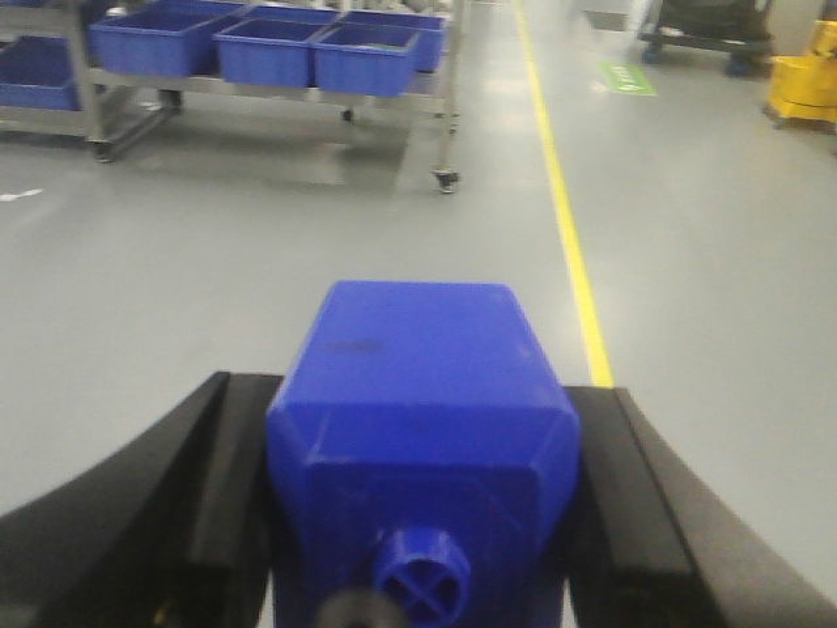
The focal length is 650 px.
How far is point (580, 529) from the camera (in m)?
0.088
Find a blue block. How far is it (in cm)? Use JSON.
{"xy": [423, 421], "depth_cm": 8.6}
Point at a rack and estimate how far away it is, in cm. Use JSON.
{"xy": [97, 101], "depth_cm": 253.6}
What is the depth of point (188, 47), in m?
2.415
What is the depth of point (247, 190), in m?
2.522
